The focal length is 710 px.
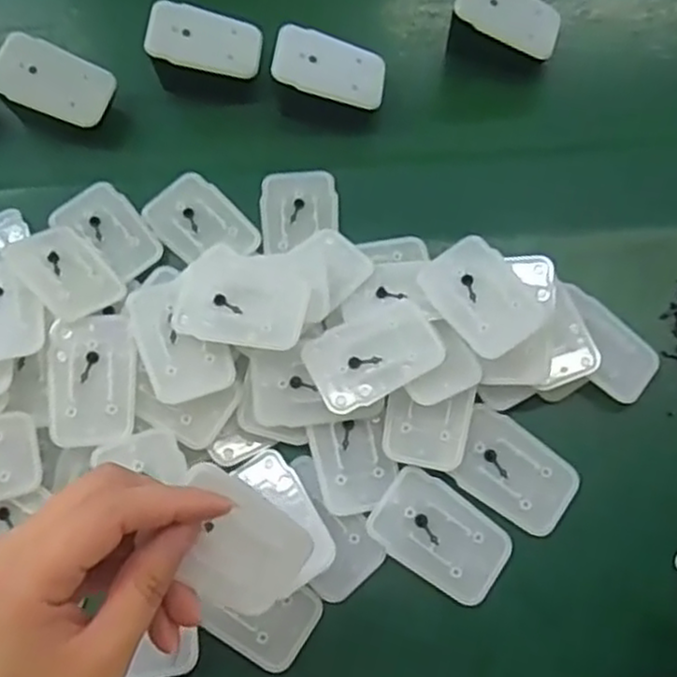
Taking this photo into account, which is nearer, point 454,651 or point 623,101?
point 454,651

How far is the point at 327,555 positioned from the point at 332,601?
26 millimetres

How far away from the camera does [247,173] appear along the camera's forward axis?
433 mm

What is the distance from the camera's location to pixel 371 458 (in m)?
0.381

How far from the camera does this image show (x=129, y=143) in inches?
18.12

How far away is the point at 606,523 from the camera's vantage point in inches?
14.69

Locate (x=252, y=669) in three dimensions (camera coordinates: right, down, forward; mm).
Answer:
(-42, 163, 351)

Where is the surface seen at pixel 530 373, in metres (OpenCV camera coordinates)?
(0.102, 0.019, 0.377)

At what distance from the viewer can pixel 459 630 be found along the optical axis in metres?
0.357

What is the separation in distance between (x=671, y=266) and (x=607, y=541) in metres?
0.165

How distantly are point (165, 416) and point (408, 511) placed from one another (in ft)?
0.446

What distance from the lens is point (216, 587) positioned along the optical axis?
285mm

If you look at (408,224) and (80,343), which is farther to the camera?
(408,224)

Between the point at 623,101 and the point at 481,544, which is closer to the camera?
the point at 481,544

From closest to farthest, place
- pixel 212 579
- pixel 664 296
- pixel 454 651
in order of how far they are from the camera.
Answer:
1. pixel 212 579
2. pixel 454 651
3. pixel 664 296

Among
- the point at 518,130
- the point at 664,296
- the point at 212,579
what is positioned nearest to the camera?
the point at 212,579

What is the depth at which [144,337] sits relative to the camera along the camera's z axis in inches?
14.93

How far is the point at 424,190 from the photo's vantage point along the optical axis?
43.8 centimetres

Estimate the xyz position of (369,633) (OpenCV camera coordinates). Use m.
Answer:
(0.016, 0.149, 0.359)

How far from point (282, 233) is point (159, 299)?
0.082 metres

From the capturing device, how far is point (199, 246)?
41.5 centimetres

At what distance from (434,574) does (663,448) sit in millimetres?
143

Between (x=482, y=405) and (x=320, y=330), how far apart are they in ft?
0.320
